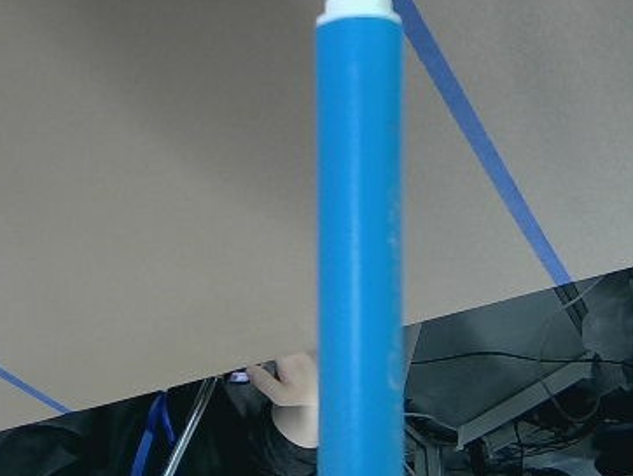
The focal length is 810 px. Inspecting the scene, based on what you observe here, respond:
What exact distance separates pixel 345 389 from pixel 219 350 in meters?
0.49

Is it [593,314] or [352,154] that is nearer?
[352,154]

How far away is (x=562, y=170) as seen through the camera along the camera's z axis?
43.2 cm

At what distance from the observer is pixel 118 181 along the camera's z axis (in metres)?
0.44

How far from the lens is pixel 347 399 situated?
10.6 centimetres

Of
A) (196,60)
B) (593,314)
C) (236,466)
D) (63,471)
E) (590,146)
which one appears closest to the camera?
(196,60)

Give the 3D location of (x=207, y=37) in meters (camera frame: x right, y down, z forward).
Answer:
(-0.050, -0.091, 0.362)

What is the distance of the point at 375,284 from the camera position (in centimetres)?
10.5

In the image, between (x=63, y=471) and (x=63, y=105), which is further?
(x=63, y=471)

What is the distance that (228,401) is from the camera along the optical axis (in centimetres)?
110.6

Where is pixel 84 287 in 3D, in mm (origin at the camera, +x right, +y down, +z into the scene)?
(-152, 33, 527)

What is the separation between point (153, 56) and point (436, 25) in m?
0.13

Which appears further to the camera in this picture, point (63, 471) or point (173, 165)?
point (63, 471)

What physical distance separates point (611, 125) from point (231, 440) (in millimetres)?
799

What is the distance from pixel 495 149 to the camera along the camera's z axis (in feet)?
1.38

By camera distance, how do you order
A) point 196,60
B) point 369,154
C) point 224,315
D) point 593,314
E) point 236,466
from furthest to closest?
point 593,314, point 236,466, point 224,315, point 196,60, point 369,154

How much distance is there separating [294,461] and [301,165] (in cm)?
75.3

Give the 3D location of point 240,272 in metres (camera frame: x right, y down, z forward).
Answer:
(-0.048, 0.021, 0.510)

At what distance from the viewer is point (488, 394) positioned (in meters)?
2.21

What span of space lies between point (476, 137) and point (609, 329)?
4.945 ft

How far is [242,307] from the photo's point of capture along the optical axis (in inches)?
21.38

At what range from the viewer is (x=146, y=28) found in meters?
0.36

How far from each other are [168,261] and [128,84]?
147 millimetres
